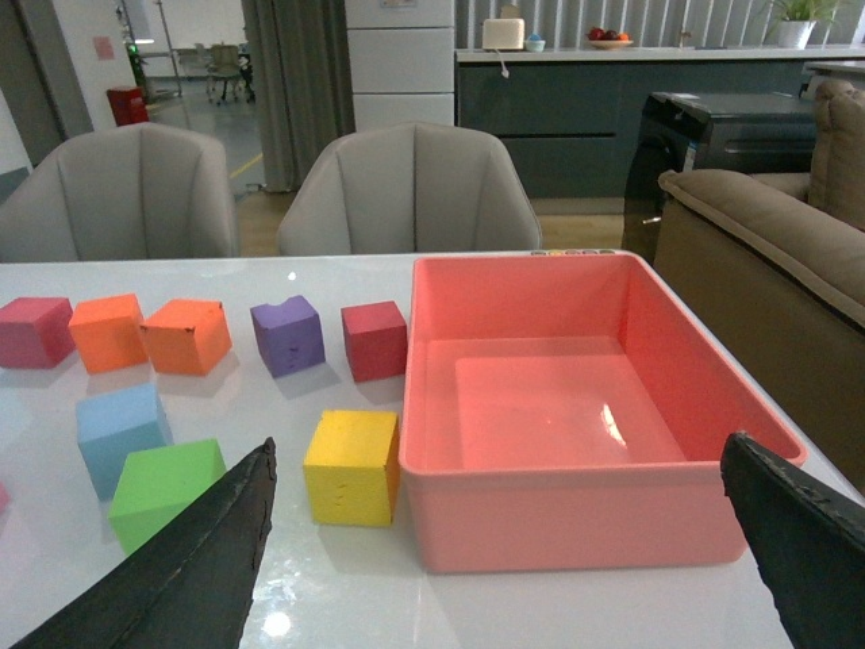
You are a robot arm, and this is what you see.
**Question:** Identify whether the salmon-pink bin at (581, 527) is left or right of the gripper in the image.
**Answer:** Right

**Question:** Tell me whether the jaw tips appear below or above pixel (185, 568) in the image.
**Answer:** Above

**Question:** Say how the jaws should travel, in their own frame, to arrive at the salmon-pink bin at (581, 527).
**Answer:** Right 87 mm, down 214 mm, forward 161 mm

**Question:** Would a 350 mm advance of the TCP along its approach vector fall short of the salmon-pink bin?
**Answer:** No

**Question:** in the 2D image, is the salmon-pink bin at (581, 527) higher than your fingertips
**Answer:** No

